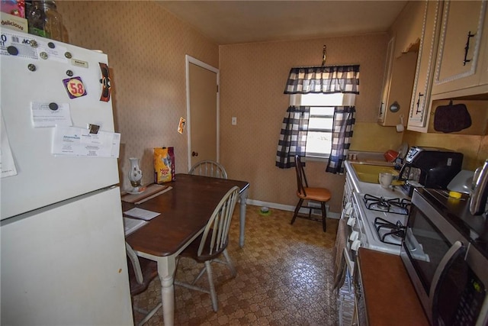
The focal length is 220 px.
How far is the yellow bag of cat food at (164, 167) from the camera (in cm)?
211.3
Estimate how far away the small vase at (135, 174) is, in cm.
178.3
